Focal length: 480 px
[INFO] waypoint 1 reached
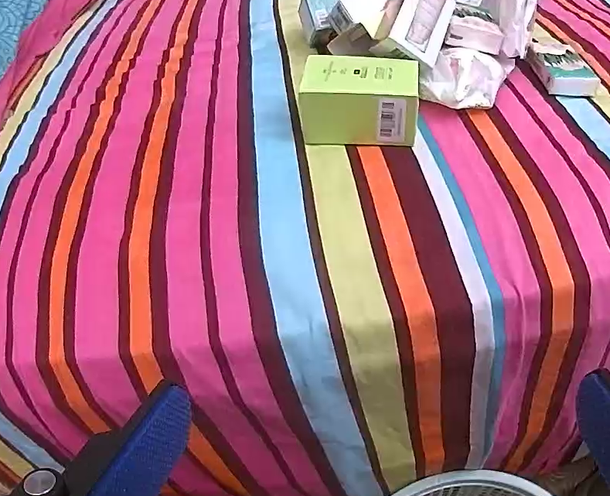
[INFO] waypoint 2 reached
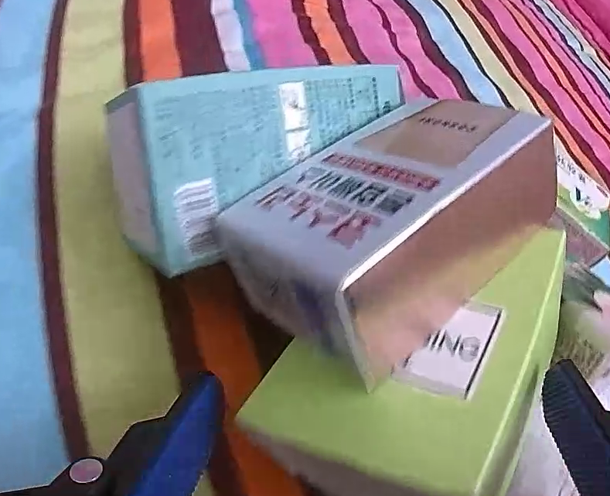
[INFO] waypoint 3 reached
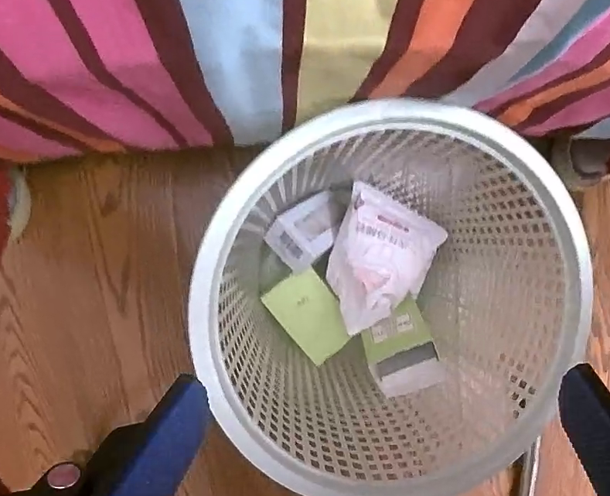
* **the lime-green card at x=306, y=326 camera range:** 41.3 centimetres.
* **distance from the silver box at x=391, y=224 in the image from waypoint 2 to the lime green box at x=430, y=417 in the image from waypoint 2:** 3.8 centimetres.
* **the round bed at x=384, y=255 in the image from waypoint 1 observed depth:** 28.9 centimetres.
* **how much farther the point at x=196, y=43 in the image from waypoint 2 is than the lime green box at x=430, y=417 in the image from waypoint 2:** 11.8 centimetres.
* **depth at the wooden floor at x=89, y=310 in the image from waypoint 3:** 44.5 centimetres.
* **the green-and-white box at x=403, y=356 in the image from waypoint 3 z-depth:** 36.8 centimetres.
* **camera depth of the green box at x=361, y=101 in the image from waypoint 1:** 32.1 centimetres.
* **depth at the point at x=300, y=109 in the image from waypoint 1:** 33.6 centimetres.
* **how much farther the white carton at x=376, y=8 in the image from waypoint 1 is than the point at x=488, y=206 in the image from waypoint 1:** 8.6 centimetres.
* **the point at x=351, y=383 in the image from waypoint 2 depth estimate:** 9.6 centimetres.
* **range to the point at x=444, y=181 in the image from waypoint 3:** 34.6 centimetres.
